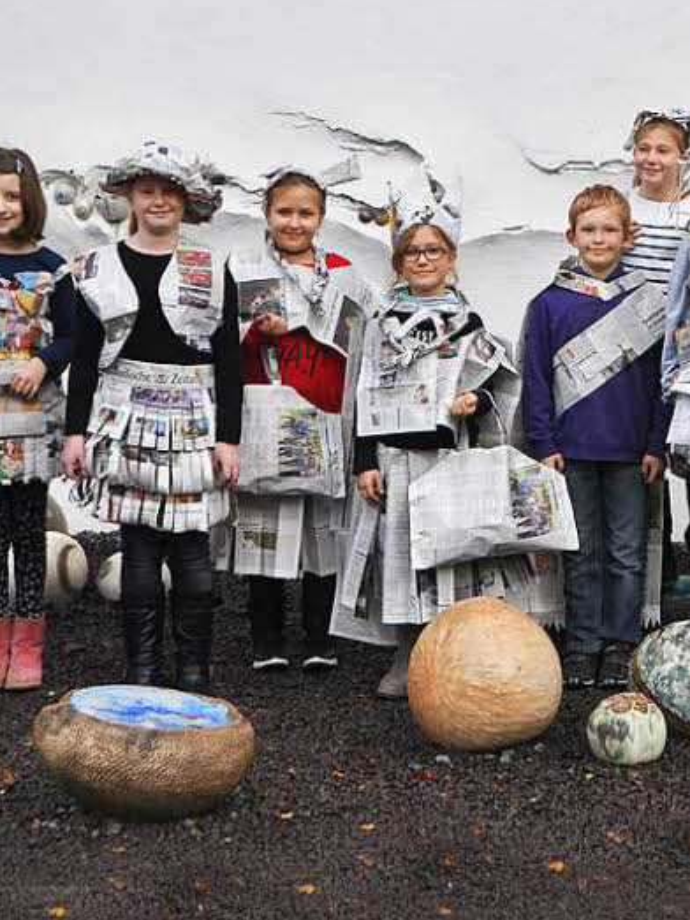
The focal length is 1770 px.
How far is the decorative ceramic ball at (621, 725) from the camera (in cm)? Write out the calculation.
Endpoints: (584, 729), (668, 729)
Physical span ≈ 21.3 cm
Span in the image = 668 - 584 = 84 px
Distance = focal length * physical span / span in the image = 1770 * 21.3 / 84 = 448.8 cm
